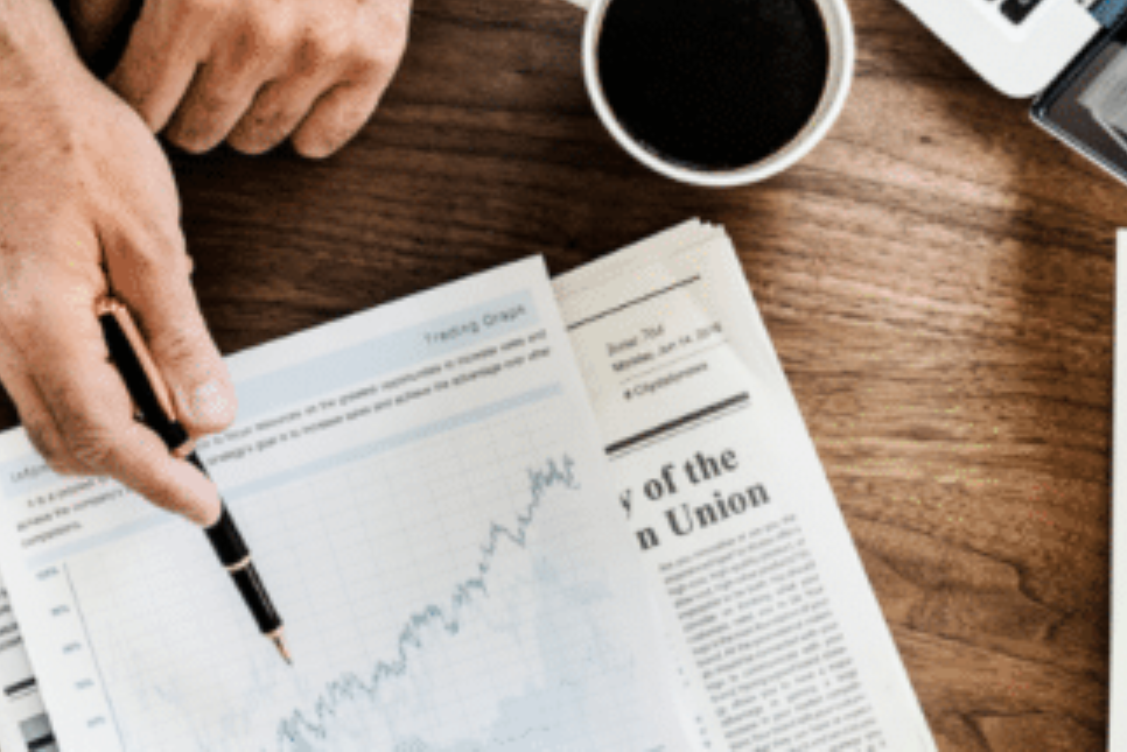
<question>The black pen at (183,442) is how far from the camera? Measure in cm. Answer in JSON.</question>
<answer>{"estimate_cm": 62.9}</answer>
<question>Quick one: depth of point (442,236)? Measure in cm. Answer in JSON.</question>
<answer>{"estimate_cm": 67.2}</answer>
<question>How long would a straight line from point (827,232) to the black pen at (183,442) be? Measure in cm. Answer in JSON.</question>
<answer>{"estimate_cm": 23.1}</answer>
